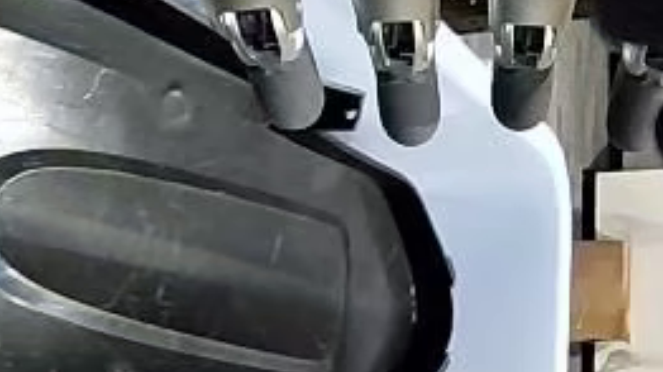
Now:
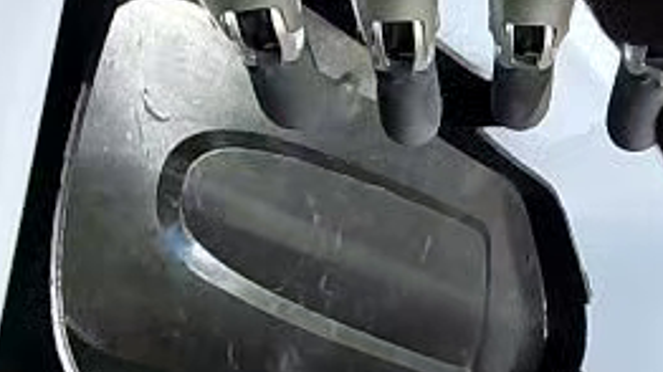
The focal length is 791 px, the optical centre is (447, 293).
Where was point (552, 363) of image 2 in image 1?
[418, 347]
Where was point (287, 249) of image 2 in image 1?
[116, 263]
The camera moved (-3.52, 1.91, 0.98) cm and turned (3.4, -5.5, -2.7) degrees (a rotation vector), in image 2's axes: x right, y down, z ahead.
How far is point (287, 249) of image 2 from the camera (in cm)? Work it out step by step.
Same point in image 1: (116, 263)
Lens distortion: small
Without the rotation = (116, 263) rotated by (-3.4, 5.5, 2.7) degrees = (203, 297)
Parallax in x = 203 - 287 = -84 px
Pixels from centre = 203 - 447 = -244 px
Depth = (focal length * move right - pixels from centre * move ahead) / parallax = (791 * (-3.52) - (-244) * 0.98) / (-84) = (-2784.32 - (-239.12)) / (-84) = -2545.2 / (-84) = 30.3 cm
